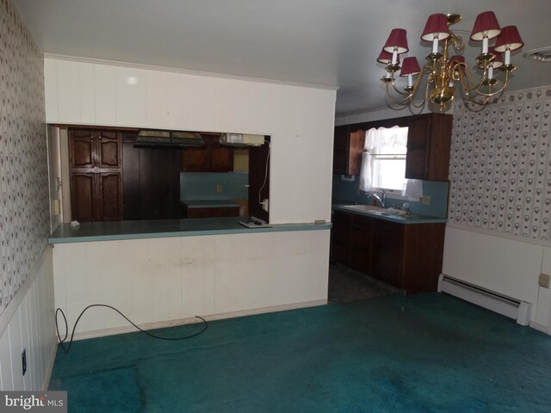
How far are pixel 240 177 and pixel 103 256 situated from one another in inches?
137

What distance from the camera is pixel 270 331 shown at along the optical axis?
3.34 metres

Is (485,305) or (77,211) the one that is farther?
(77,211)

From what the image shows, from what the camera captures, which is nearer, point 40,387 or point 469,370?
point 40,387

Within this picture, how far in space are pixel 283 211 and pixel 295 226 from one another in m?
0.20

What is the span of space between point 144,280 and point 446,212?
351 cm

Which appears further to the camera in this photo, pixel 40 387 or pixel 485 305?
pixel 485 305

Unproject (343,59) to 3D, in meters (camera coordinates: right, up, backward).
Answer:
(0.51, 1.10, -2.82)

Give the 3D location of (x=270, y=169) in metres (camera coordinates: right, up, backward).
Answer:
(-0.05, 0.36, -3.69)

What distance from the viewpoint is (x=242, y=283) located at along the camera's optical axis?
3.65m

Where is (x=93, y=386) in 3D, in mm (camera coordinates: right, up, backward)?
(-1182, -1170, -2447)

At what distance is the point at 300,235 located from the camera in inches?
152

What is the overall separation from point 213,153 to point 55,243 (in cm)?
328

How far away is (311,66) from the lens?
120 inches

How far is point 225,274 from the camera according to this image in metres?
3.58

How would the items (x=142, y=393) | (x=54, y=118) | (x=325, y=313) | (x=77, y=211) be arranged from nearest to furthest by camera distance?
(x=142, y=393) < (x=54, y=118) < (x=325, y=313) < (x=77, y=211)

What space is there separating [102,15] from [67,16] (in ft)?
0.67

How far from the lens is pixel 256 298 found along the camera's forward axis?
3.72 m

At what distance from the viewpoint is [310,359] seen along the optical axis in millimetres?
2875

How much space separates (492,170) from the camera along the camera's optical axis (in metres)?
4.03

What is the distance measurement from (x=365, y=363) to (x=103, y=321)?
2.16 metres

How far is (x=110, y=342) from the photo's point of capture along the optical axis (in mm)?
3057

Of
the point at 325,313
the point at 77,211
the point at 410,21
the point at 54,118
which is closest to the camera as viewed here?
the point at 410,21
